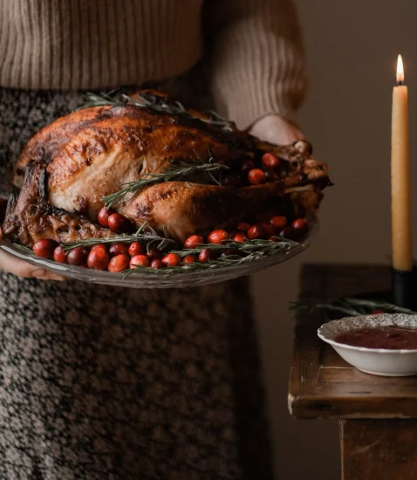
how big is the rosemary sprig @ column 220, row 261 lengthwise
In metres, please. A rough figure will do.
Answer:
0.19
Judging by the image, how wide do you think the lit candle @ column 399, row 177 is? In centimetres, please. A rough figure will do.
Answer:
2
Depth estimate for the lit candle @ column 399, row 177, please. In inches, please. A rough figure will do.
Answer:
52
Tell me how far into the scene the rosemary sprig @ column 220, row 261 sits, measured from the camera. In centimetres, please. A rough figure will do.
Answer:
121
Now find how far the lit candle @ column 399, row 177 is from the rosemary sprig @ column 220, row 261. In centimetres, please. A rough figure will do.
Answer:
26
